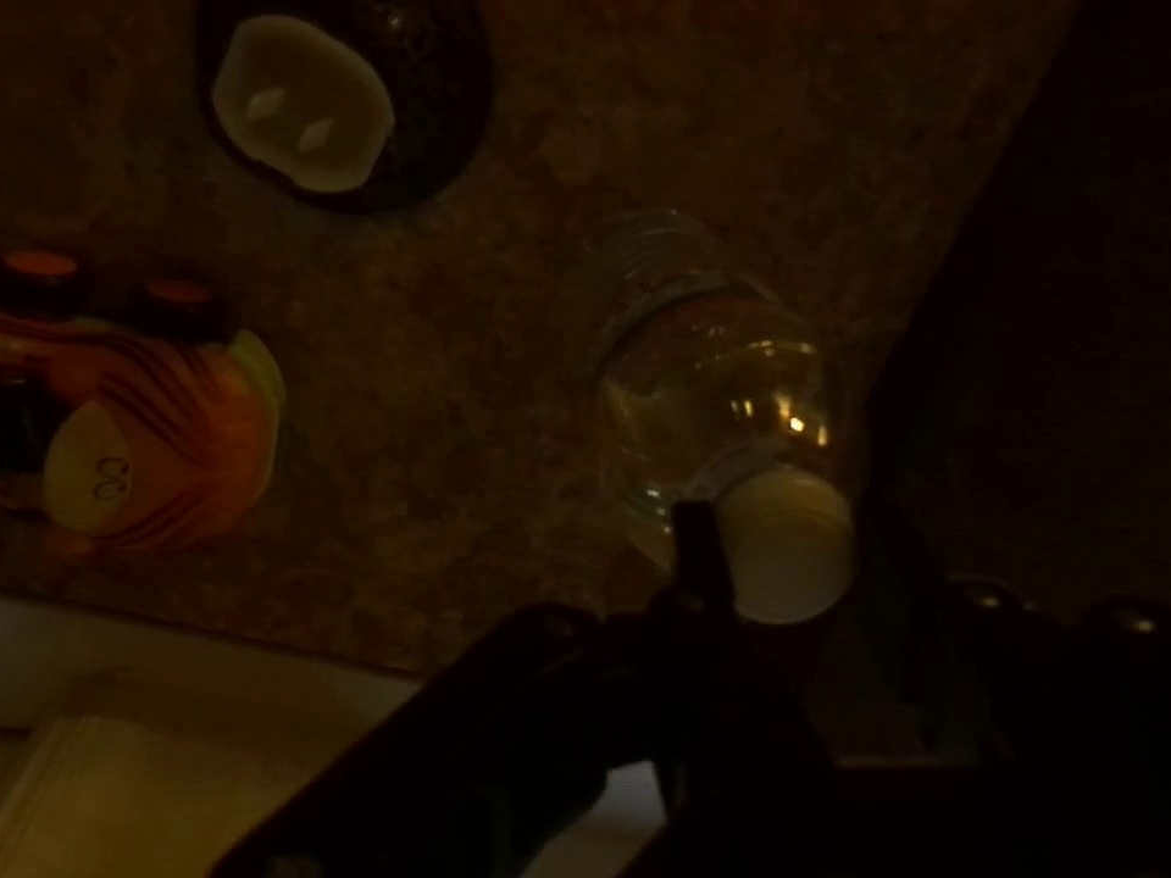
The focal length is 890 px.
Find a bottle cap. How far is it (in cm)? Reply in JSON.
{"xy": [787, 532], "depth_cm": 16.0}
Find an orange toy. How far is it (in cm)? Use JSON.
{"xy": [33, 406], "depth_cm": 27.9}
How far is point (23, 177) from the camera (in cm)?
30.1
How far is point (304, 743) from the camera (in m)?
0.458
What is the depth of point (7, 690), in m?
0.449
